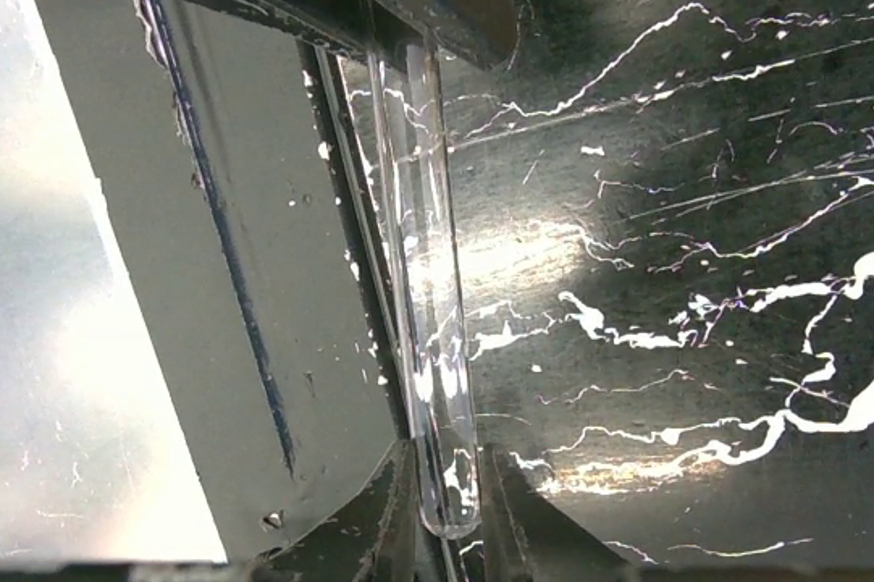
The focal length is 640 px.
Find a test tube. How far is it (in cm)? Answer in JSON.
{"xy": [420, 244], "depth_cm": 13.4}
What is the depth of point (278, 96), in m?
0.258
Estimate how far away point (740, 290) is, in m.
0.229
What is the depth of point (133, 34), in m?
0.267
